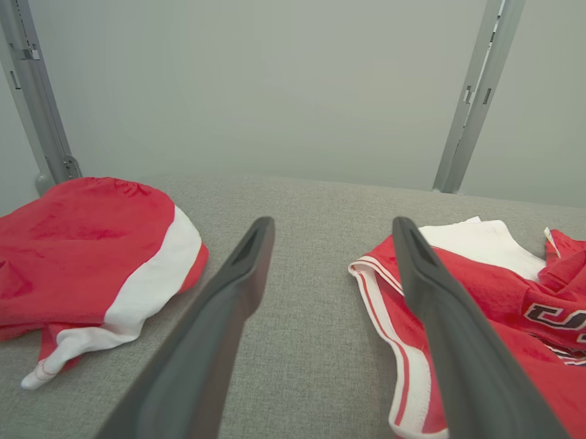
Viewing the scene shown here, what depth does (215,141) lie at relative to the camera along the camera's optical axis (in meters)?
0.76

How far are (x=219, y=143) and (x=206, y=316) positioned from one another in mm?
742

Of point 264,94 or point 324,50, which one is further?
point 264,94

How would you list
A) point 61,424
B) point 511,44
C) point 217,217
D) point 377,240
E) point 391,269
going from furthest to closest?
point 511,44
point 217,217
point 377,240
point 391,269
point 61,424

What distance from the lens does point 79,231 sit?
28.7 cm

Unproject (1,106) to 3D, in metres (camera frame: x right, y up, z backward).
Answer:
(-0.560, 0.218, -0.584)

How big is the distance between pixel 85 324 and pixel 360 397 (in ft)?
0.63

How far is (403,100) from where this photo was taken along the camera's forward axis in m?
0.66

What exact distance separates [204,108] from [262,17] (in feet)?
0.80

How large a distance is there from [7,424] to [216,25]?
2.274 ft

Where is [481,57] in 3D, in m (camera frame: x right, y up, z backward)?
(0.405, 0.351, -0.590)

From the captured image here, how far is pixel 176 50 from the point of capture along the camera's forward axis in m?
0.66

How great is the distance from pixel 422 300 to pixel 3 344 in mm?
294

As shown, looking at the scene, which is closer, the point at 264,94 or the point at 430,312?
the point at 430,312

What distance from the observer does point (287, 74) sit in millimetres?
658

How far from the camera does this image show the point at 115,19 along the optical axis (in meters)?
0.64

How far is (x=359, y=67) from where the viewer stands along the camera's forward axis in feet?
2.07

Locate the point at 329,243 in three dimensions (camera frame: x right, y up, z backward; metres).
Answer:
(0.040, -0.026, -0.319)

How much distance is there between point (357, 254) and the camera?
0.998ft

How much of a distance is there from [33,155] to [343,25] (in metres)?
0.73

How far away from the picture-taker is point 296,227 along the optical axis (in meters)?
0.34

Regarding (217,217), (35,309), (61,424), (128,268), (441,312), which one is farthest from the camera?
(217,217)

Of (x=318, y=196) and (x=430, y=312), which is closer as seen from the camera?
(x=430, y=312)
